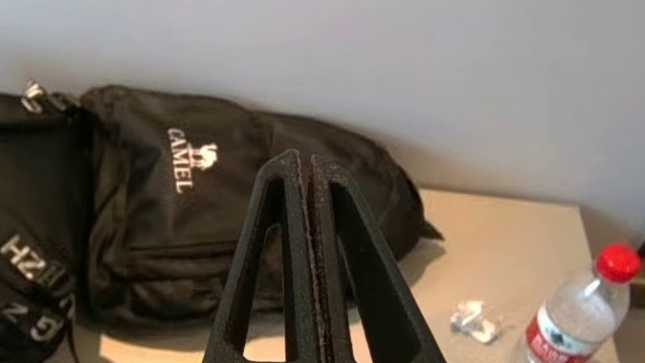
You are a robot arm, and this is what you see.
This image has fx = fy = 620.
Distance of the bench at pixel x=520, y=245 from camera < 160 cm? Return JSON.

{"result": true}

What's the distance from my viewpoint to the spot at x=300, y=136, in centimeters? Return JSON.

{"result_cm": 74.4}

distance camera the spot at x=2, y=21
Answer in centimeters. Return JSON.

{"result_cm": 70.2}

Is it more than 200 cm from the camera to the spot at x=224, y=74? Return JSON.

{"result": false}

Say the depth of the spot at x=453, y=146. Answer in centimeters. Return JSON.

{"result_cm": 80.6}

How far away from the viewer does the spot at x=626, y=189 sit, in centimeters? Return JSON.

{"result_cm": 84.3}

